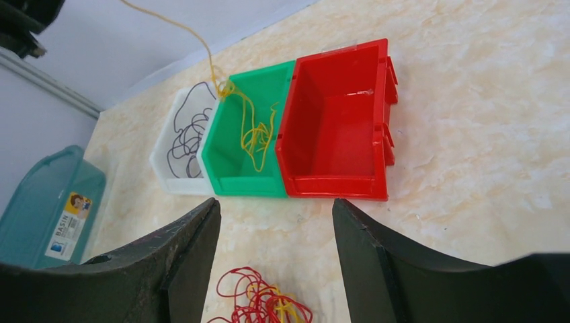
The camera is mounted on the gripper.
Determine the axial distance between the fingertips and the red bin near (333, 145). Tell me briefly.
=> About 0.194 m.
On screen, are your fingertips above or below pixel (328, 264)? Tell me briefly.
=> In the picture, the fingertips are above pixel (328, 264).
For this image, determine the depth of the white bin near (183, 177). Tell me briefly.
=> Depth: 0.456 m.
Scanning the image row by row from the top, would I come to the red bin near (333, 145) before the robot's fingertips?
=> Yes.
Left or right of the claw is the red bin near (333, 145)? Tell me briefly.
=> Right!
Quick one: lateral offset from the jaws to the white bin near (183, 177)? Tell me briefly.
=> 0.156 m left.
